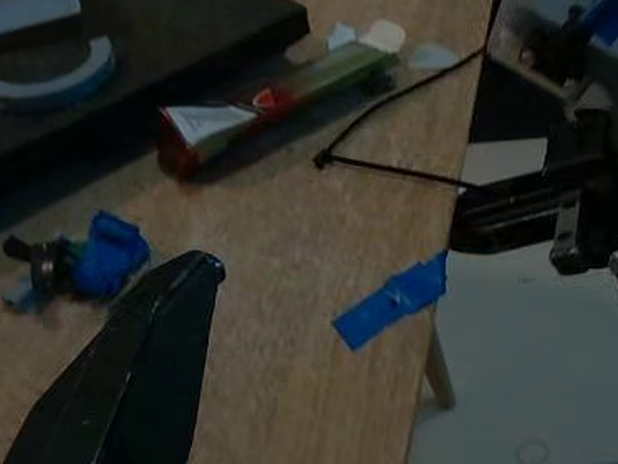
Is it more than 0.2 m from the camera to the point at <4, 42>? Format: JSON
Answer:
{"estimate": true}
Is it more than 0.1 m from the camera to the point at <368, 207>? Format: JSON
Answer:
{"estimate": true}
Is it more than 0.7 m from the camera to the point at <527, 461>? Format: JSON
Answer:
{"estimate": true}
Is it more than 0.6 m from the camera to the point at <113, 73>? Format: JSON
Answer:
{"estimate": false}
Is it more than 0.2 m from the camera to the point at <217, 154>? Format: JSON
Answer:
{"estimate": true}
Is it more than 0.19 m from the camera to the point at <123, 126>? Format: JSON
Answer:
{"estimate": true}
